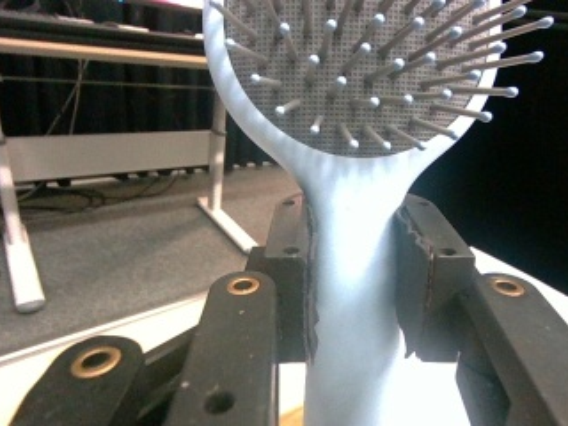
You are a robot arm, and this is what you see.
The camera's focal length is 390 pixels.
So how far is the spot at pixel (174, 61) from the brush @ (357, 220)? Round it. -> Close to 3 feet.
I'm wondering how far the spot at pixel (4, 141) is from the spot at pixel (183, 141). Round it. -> I get 2 feet.
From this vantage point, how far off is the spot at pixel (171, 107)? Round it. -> I'd estimate 6 feet.
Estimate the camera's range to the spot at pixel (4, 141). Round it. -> Estimated at 4 feet.
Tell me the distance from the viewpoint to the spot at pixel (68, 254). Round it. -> The depth is 5 feet.
